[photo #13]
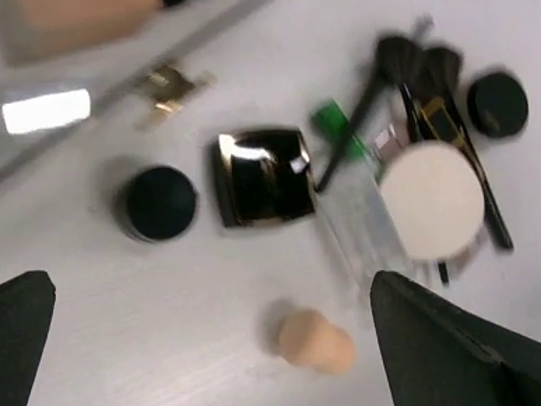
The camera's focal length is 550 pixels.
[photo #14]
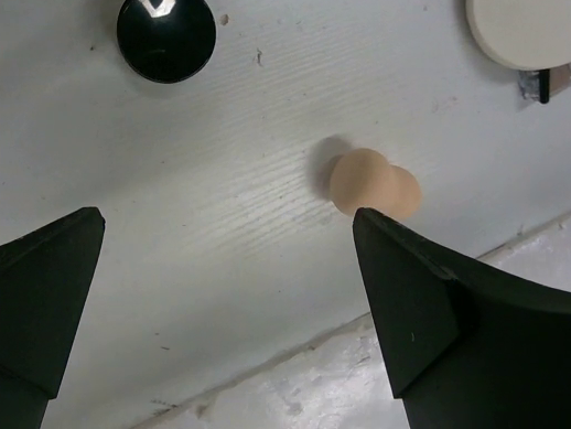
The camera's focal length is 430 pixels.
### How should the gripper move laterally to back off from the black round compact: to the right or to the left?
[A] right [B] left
A

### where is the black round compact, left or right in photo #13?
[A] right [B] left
B

